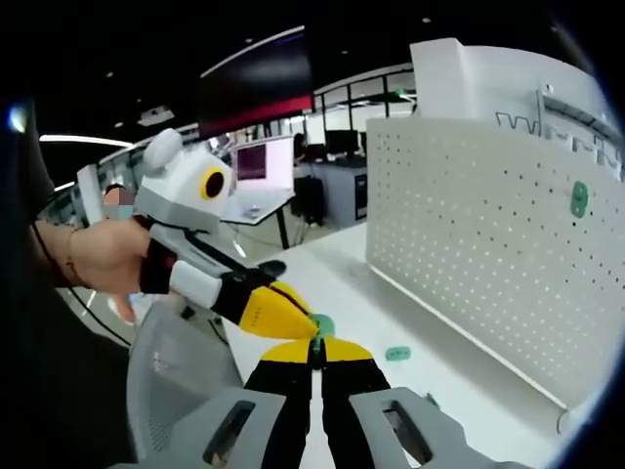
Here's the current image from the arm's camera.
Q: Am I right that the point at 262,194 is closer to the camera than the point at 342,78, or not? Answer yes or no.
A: Yes
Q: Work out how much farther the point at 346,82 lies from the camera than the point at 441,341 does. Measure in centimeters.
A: About 326.3 centimeters
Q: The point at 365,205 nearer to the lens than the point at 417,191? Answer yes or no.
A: No
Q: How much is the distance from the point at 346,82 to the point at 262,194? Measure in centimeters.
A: About 442.5 centimeters
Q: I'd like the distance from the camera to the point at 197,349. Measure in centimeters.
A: About 26.9 centimeters
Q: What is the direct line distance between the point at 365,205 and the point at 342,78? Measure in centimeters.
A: About 329.0 centimeters
